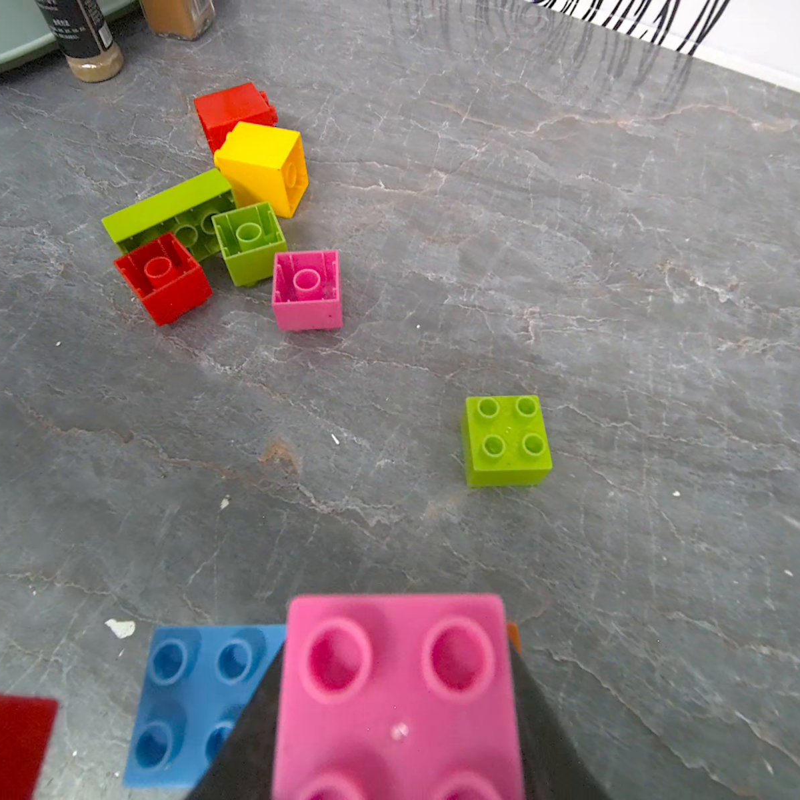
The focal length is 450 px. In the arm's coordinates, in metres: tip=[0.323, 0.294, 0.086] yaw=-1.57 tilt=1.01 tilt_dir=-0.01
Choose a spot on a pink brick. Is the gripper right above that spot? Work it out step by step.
Pink brick: pixel (395, 712)
Going straight down, the gripper lands at: (396, 653)
Error right in the image ≈ -0.001 m
Error up in the image ≈ -0.008 m
Image right, in the arm's axes = (cos(yaw), sin(yaw)) = (cos(-1.57), sin(-1.57)) = (0.001, -1.000)
Image up, in the arm's axes = (-sin(yaw), cos(yaw)) = (1.000, 0.001)
Move = error right * image right + error up * image up = -0.001 * (0.001, -1.000) + (-0.008) * (1.000, 0.001) = (-0.008, 0.001) m
Goal = tip + move = (0.323, 0.294) + (-0.008, 0.001) = (0.315, 0.295) m
Length of the move = sqrt((-0.008)^2 + 0.001^2) = 0.008 m
Lined up (within 0.02 m)? 0.008 < 0.02, so yes
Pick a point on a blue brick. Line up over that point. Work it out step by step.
Blue brick: pixel (209, 665)
Going straight down, the gripper lands at: (396, 653)
Error right in the image ≈ -0.046 m
Error up in the image ≈ -0.001 m
Image right, in the arm's axes = (cos(yaw), sin(yaw)) = (cos(-1.57), sin(-1.57)) = (0.001, -1.000)
Image up, in the arm's axes = (-sin(yaw), cos(yaw)) = (1.000, 0.001)
Move = error right * image right + error up * image up = -0.046 * (0.001, -1.000) + (-0.001) * (1.000, 0.001) = (-0.001, 0.046) m
Goal = tip + move = (0.323, 0.294) + (-0.001, 0.046) = (0.322, 0.340) m
Length of the move = sqrt((-0.001)^2 + 0.046^2) = 0.046 m
Lined up already (within 0.02 m)? 0.046 >= 0.02, so no
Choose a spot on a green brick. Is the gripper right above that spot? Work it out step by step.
Green brick: pixel (502, 429)
Going straight down, the gripper lands at: (396, 653)
Error right in the image ≈ 0.044 m
Error up in the image ≈ 0.081 m
Image right, in the arm's axes = (cos(yaw), sin(yaw)) = (cos(-1.57), sin(-1.57)) = (0.001, -1.000)
Image up, in the arm's axes = (-sin(yaw), cos(yaw)) = (1.000, 0.001)
Move = error right * image right + error up * image up = 0.044 * (0.001, -1.000) + 0.081 * (1.000, 0.001) = (0.081, -0.044) m
Goal = tip + move = (0.323, 0.294) + (0.081, -0.044) = (0.404, 0.250) m
Length of the move = sqrt(0.081^2 + (-0.044)^2) = 0.092 m
Lined up (within 0.02 m)? 0.092 >= 0.02, so no
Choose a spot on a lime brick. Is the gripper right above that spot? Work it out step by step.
Lime brick: pixel (249, 231)
Going straight down, the gripper lands at: (396, 653)
Error right in the image ≈ -0.079 m
Error up in the image ≈ 0.188 m
Image right, in the arm's axes = (cos(yaw), sin(yaw)) = (cos(-1.57), sin(-1.57)) = (0.001, -1.000)
Image up, in the arm's axes = (-sin(yaw), cos(yaw)) = (1.000, 0.001)
Move = error right * image right + error up * image up = -0.079 * (0.001, -1.000) + 0.188 * (1.000, 0.001) = (0.188, 0.079) m
Goal = tip + move = (0.323, 0.294) + (0.188, 0.079) = (0.511, 0.373) m
Length of the move = sqrt(0.188^2 + 0.079^2) = 0.204 m
Lined up (within 0.02 m)? 0.204 >= 0.02, so no
